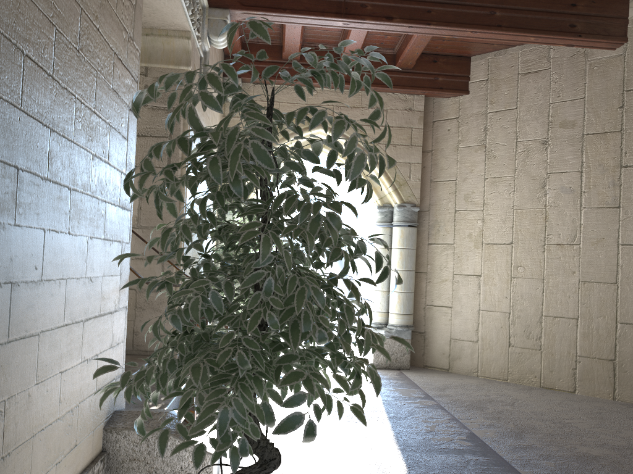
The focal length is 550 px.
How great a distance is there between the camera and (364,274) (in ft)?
25.2

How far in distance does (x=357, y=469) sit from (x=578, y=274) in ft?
10.6

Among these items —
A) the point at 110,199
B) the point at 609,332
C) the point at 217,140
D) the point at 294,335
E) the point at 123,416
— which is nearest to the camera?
the point at 217,140

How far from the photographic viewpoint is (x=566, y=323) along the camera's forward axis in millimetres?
5041

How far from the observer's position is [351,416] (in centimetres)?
385

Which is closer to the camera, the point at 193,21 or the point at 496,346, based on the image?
the point at 193,21

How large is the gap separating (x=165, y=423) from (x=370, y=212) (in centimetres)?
658

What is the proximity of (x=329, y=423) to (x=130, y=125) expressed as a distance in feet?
7.59

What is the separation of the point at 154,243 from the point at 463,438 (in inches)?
104

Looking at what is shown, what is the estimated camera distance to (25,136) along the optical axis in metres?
1.32

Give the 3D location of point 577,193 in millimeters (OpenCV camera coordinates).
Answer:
(2396, -634, 5024)

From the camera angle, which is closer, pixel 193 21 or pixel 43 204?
pixel 43 204

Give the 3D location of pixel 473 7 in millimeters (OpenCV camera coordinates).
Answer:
(1217, -1973, 4235)

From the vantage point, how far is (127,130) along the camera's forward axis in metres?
2.19

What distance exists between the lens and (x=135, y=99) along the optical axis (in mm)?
1367

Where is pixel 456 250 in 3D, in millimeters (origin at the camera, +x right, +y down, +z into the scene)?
(1477, -122, 5778)

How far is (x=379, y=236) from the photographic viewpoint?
5981mm

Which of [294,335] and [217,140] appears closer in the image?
[217,140]

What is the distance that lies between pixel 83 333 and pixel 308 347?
2.64 ft

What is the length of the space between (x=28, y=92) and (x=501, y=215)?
4875 millimetres

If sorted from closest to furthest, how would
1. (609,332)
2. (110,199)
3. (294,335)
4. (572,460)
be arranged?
(294,335), (110,199), (572,460), (609,332)

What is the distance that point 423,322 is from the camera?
19.7ft

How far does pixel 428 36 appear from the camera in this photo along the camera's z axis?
4.90 metres
